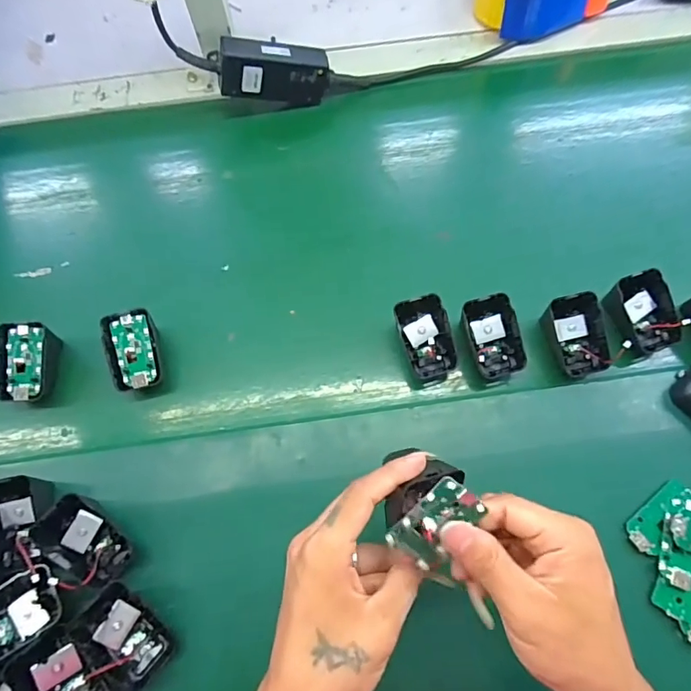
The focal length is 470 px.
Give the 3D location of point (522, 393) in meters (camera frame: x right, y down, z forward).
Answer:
(0.156, 0.042, 0.414)

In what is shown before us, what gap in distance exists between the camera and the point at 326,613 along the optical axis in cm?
24.2

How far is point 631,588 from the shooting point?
363mm

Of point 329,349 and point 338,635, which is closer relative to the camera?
point 338,635

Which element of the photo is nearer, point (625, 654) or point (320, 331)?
point (625, 654)

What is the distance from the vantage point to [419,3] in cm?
61.2

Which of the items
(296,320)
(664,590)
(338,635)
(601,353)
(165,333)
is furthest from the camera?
(296,320)

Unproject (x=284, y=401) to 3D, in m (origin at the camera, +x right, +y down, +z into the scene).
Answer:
(-0.054, 0.050, 0.418)

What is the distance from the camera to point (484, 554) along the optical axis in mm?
258

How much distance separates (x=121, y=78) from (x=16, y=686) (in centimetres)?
61.8

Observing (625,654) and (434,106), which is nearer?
(625,654)

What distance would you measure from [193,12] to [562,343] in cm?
49.6

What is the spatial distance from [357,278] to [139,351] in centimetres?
27.1

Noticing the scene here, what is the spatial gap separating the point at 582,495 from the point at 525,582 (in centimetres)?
16.8

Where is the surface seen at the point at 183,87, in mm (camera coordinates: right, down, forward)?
(-195, -310, 566)

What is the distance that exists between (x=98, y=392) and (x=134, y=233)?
0.575 feet

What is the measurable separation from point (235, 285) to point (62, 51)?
1.342 feet

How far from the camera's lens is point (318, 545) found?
0.821 ft

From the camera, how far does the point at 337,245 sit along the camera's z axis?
57.1cm

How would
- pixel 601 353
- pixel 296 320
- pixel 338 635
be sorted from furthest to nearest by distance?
pixel 296 320 → pixel 601 353 → pixel 338 635

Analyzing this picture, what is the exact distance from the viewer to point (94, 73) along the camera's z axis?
0.592m

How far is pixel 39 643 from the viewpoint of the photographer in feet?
1.063

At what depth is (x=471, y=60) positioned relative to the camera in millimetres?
575
